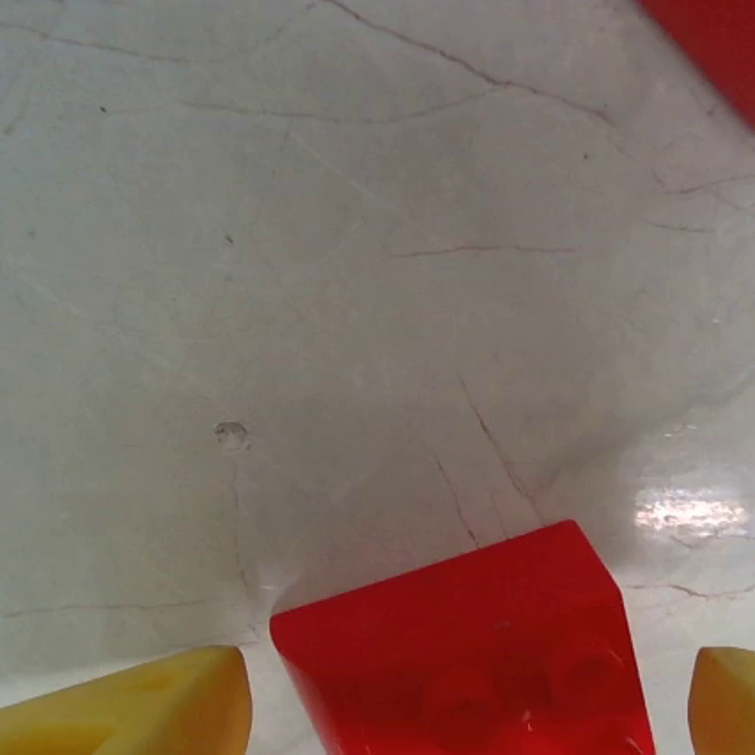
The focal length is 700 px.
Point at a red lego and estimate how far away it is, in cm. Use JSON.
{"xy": [468, 686], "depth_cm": 8.6}
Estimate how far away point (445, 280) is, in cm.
9.0
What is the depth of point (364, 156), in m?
0.083
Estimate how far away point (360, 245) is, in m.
0.086
